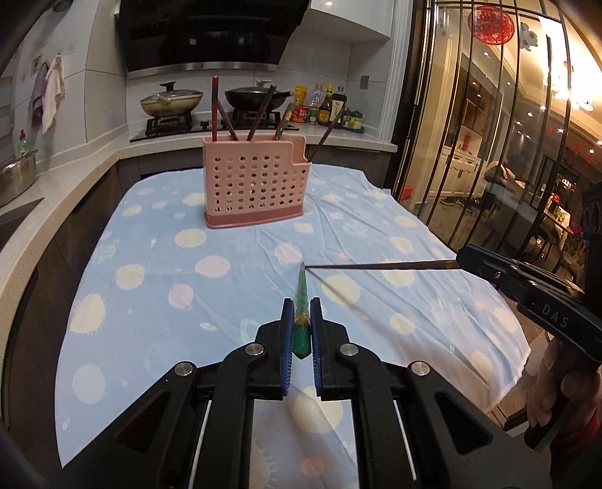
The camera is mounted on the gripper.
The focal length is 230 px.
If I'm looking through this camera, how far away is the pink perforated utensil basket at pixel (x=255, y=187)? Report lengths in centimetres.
Roughly 35.9 centimetres.

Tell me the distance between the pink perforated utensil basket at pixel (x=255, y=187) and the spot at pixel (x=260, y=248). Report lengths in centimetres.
Roughly 9.9 centimetres.

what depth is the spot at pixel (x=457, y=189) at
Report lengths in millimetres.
Roughly 3044 millimetres.

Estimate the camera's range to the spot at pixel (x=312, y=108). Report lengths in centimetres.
Roughly 125.0 centimetres.

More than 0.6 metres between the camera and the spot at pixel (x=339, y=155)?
Yes.

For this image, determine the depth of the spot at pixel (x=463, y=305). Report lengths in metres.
Roughly 0.289 metres.

